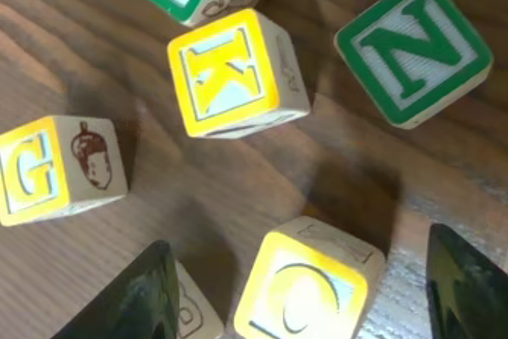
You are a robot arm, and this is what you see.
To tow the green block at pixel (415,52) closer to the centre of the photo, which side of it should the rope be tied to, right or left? Left.
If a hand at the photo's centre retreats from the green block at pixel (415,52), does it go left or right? Left.
